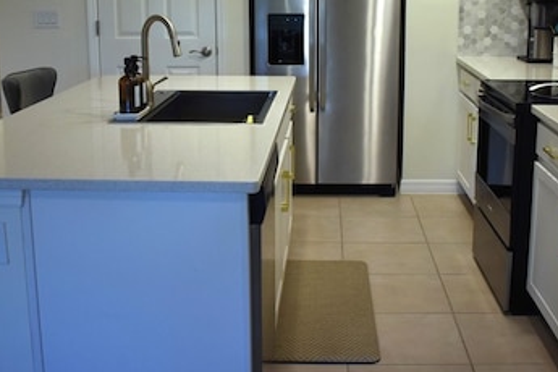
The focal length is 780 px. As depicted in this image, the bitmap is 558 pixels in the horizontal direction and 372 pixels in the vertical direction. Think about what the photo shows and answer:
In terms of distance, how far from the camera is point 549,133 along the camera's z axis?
2711mm

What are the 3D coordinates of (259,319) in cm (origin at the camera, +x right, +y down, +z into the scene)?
(-5, 36, 213)

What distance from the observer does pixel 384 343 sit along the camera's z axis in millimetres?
2969

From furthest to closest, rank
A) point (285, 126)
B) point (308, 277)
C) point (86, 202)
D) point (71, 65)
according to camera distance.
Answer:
point (71, 65) → point (308, 277) → point (285, 126) → point (86, 202)

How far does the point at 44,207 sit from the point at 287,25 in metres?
2.86

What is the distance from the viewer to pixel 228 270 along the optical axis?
199 cm

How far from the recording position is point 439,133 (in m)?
4.78

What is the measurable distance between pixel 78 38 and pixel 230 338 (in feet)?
11.1

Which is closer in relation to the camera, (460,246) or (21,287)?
(21,287)

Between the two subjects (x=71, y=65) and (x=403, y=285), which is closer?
(x=403, y=285)

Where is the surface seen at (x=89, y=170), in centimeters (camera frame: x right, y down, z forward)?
(-47, -4, 198)

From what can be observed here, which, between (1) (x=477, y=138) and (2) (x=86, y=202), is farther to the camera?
(1) (x=477, y=138)

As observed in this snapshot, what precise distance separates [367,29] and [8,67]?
2.32 m

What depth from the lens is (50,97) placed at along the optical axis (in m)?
3.21

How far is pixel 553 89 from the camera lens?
3.21 m

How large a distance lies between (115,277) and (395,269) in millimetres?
1935

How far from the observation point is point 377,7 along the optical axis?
4.53m

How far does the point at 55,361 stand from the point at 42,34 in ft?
10.9

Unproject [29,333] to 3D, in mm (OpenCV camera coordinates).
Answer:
(-645, 381, 2082)

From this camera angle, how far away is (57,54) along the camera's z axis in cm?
498

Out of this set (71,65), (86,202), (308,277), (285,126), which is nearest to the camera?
(86,202)

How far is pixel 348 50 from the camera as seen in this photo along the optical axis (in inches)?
182

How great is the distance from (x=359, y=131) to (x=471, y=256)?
48.1 inches
